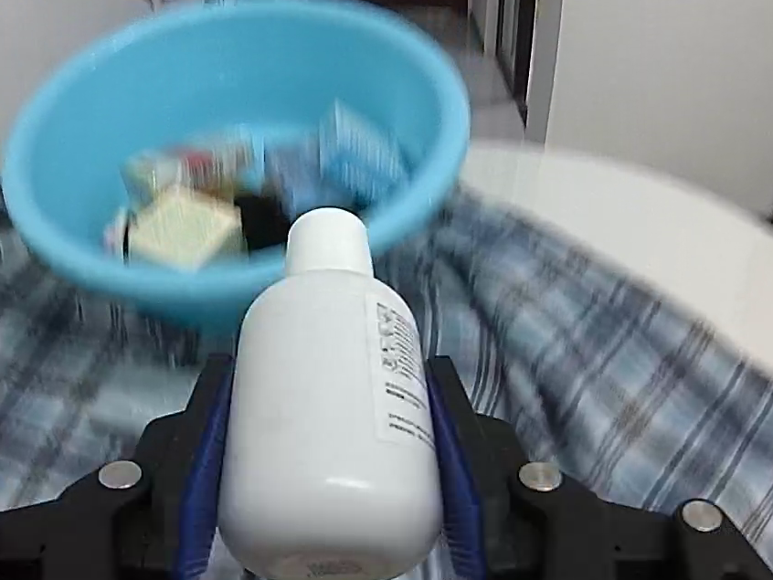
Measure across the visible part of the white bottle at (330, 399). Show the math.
Real size: about 3.6 cm
Edge pixels: (232, 399), (428, 399)
Size in pixels = 428 - 232 = 196 px
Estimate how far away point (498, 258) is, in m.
0.360
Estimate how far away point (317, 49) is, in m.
0.447
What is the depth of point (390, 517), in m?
0.077
